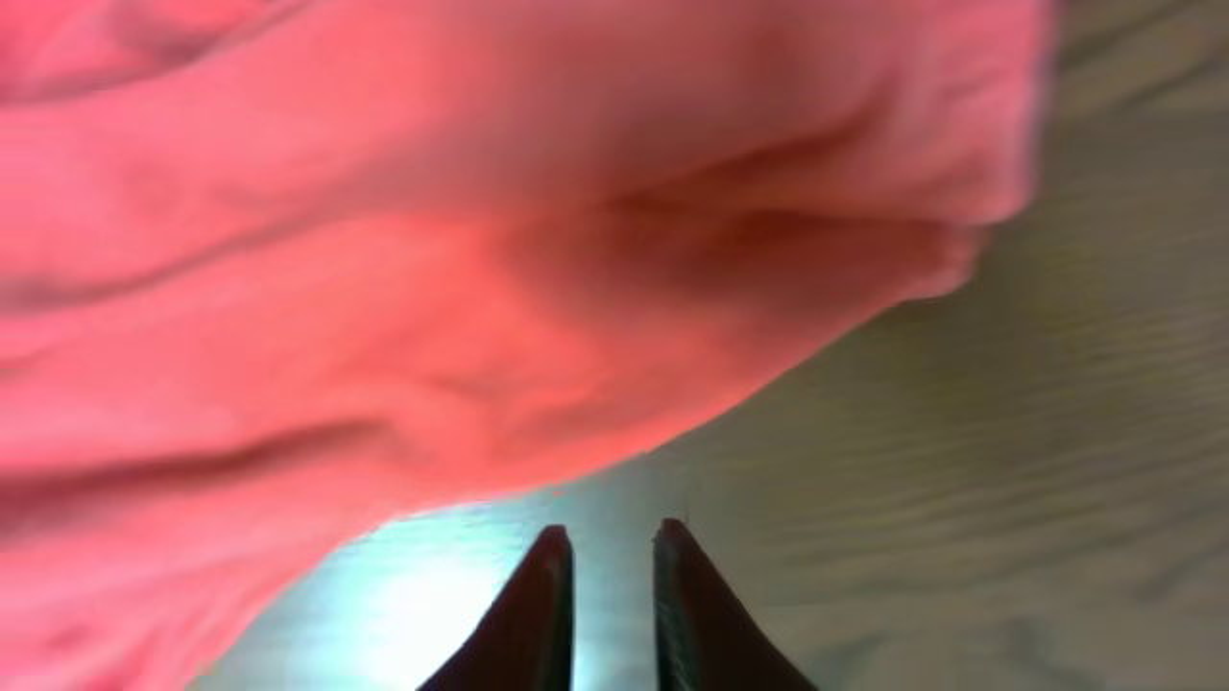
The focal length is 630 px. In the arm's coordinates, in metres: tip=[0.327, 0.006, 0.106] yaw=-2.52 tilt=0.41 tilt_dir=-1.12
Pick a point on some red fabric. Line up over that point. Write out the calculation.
Red fabric: at (429, 240)
Where the gripper would land: (585, 438)
Gap right in the picture ≈ -0.052 m
Gap up in the picture ≈ 0.067 m
Picture right, in the arm's axes = (cos(yaw), sin(yaw)) = (cos(-2.52), sin(-2.52)) = (-0.813, -0.582)
Picture up, in the arm's axes = (-sin(yaw), cos(yaw)) = (0.582, -0.813)
Move = gap right × picture right + gap up × picture up = -0.052 × (-0.813, -0.582) + 0.067 × (0.582, -0.813) = (0.081, -0.024) m
New position = tip + move = (0.327, 0.006) + (0.081, -0.024) = (0.408, -0.018) m
Length of the move = √(0.081² + (-0.024)²) = 0.084 m
Lined up before moving (within 0.02 m)? 0.084 ≥ 0.02, so no
